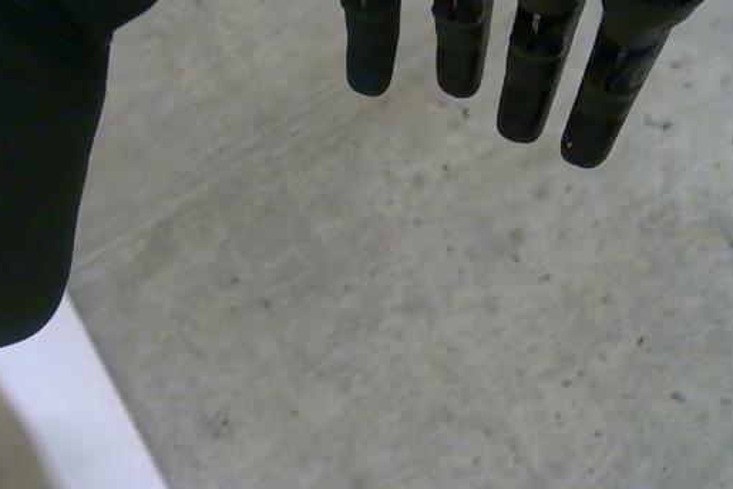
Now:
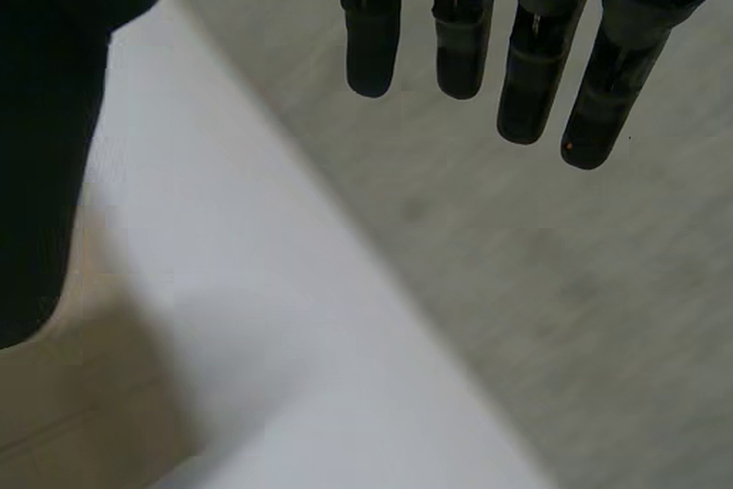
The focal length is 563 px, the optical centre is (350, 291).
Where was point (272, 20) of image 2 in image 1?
[94, 181]
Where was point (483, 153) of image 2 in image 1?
[308, 375]
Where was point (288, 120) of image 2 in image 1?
[87, 294]
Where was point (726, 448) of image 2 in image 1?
out of view
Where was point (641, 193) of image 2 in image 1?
[473, 449]
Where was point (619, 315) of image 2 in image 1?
out of view
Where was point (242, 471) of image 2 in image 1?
out of view
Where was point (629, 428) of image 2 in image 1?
out of view
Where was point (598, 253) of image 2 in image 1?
out of view
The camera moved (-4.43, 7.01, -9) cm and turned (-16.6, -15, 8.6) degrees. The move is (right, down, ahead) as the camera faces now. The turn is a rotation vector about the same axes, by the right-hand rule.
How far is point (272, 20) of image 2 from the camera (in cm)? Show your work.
In image 1: (94, 181)
Lens distortion: small
Without the rotation = (94, 181) rotated by (16.6, 15, -8.6) degrees = (216, 45)
Disparity in x = 216 - 272 = -56 px
Pixels from centre = 216 - 350 = -134 px
Depth = (focal length × move right - pixels from centre × move ahead) / disparity = (563 × (-4.43) - (-134) × (-9)) / (-56) = (-2494.09 - 1206) / (-56) = -3700.09 / (-56) = 66.1 cm
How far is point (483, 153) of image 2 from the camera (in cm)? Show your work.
In image 1: (308, 375)
Lens distortion: small
Without the rotation = (308, 375) rotated by (16.6, 15, -8.6) degrees = (458, 205)
Disparity in y = 205 - 153 = 52 px
Pixels from centre = 205 - 291 = -86 px
Depth = (focal length × move down - pixels from centre × move ahead) / disparity = (563 × 7.01 - (-86) × (-9)) / 52 = (3946.63 - 774) / 52 = 3172.63 / 52 = 61.0 cm
